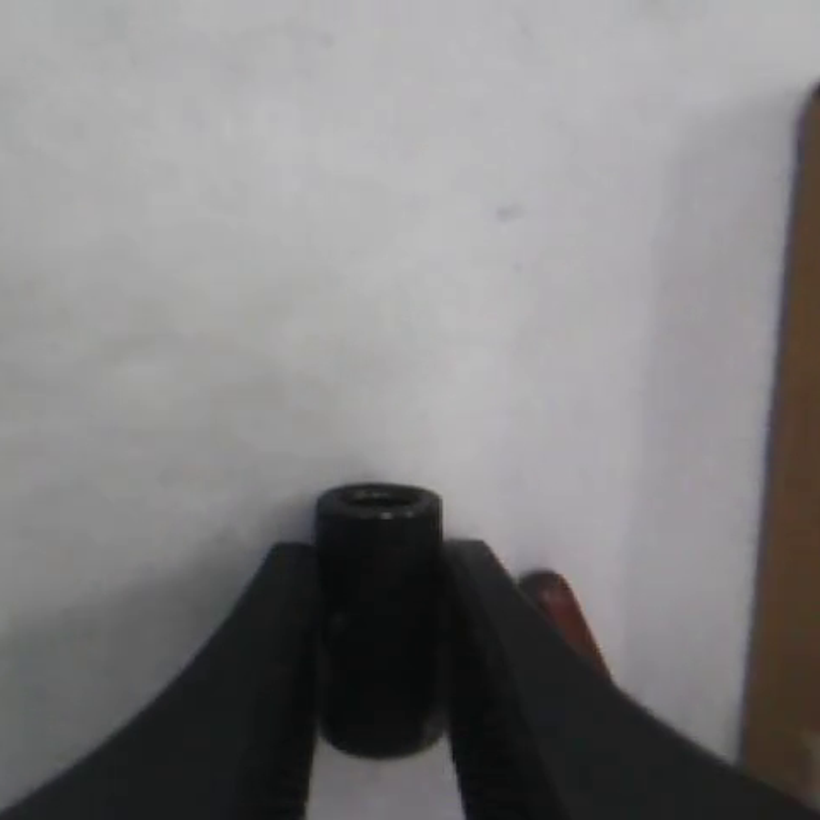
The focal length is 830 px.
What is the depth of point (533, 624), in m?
0.092
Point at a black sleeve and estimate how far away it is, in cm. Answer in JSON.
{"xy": [376, 619], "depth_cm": 10.7}
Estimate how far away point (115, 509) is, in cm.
11.1
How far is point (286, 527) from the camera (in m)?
0.121
